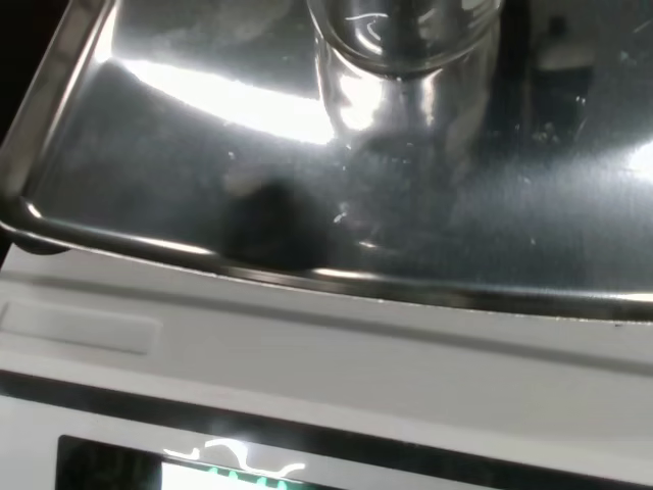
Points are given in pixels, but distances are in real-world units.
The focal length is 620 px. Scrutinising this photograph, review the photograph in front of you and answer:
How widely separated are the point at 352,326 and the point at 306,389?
0.02 metres

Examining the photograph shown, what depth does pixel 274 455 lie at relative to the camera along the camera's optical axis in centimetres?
13.4

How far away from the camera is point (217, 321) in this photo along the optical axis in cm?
14.4

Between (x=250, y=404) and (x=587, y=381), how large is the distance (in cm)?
7.2

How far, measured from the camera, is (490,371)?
0.14 metres

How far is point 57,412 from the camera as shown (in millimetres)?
141

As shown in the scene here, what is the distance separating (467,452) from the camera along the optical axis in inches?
5.07

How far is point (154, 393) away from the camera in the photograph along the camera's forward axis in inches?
5.49

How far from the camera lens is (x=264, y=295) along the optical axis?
0.14 metres

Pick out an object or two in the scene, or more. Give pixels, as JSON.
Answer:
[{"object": "shiny pan", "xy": [184, 194]}]

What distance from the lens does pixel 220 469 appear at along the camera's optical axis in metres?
0.14

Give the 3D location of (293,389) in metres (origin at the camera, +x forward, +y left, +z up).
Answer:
(0.137, 0.008, -0.032)

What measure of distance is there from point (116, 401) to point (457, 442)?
75mm

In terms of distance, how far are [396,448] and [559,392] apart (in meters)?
0.04

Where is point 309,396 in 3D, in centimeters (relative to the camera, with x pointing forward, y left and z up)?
(13.6, 0.4, -3.3)
